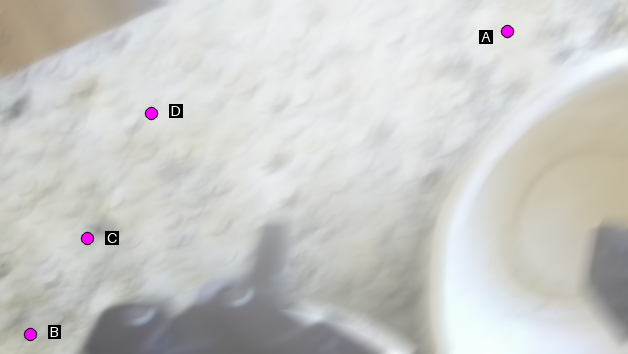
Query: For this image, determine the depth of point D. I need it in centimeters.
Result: 27.2 cm
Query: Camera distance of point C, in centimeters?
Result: 28.8 cm
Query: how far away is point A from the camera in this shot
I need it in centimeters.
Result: 27.1 cm
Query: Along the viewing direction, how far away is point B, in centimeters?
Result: 30.3 cm
